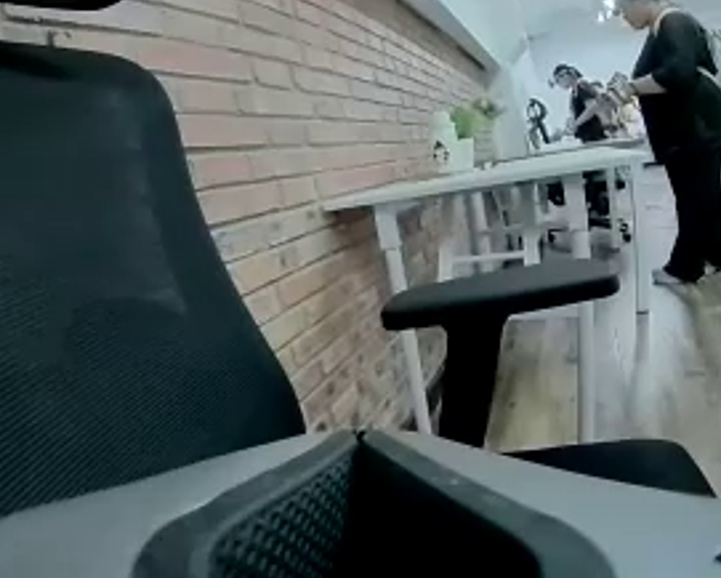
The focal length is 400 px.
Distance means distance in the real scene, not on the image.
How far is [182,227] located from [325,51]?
0.710 metres

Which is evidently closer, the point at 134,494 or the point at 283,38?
the point at 134,494

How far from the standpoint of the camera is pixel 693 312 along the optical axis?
155.2cm

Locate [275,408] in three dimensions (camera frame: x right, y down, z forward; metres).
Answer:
(-0.098, 0.140, 0.459)

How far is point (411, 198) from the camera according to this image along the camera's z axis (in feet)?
2.759

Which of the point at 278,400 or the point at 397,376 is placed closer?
the point at 278,400

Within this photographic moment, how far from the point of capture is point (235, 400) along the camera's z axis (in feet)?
1.355

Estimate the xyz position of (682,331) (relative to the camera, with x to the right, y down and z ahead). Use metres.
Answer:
(1.351, 0.213, 1.436)

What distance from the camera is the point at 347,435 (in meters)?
0.107

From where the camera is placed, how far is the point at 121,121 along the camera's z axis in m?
0.385

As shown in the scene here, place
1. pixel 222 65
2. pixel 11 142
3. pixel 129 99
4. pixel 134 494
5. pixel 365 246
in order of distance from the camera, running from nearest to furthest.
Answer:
pixel 134 494 < pixel 11 142 < pixel 129 99 < pixel 222 65 < pixel 365 246

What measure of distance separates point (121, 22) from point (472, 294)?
1.984 feet

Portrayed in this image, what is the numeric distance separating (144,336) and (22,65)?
0.995 feet

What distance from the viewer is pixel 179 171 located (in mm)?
436

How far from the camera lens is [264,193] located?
0.698m

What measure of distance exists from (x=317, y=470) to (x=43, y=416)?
289mm

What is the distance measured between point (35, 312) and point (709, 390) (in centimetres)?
160.9

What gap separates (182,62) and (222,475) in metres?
0.653

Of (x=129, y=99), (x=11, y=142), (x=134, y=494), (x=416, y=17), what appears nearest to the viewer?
(x=134, y=494)

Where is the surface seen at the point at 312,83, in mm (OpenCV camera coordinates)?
(-111, -468, 839)

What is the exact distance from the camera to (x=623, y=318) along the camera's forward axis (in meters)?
1.709

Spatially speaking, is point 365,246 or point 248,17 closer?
point 248,17

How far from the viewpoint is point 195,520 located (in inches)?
2.72
